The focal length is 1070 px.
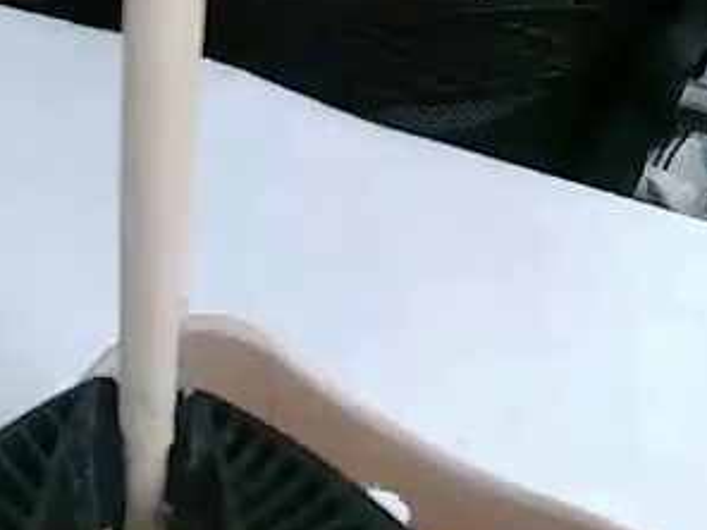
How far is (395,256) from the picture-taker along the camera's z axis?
374 millimetres

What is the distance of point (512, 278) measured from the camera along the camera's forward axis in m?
0.377

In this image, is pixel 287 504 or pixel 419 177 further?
pixel 419 177

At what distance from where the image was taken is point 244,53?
67.0 centimetres

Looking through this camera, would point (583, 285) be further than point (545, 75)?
No

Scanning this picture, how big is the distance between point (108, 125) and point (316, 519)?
30.2 cm

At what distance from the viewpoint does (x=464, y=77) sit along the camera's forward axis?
66.3cm

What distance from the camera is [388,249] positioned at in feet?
1.229

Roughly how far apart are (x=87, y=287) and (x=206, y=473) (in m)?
0.230

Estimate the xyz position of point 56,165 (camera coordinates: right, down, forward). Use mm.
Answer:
(-104, -35, 370)

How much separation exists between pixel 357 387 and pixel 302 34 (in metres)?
0.361

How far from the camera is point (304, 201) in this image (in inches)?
15.00

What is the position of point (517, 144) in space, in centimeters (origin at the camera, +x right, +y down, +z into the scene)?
(10.5, -7.8, 71.9)

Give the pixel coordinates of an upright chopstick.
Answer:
(161,39)

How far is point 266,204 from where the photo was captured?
377 millimetres

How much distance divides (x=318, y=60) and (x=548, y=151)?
17.2 cm

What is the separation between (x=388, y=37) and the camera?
64.0cm

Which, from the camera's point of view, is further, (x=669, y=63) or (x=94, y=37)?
(x=669, y=63)
